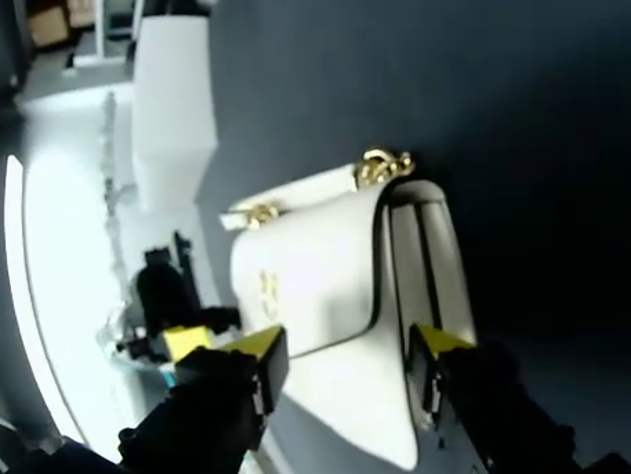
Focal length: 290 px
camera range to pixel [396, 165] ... 13.7 cm
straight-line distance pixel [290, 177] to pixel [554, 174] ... 20.5 cm
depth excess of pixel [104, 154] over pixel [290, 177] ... 140.9 cm
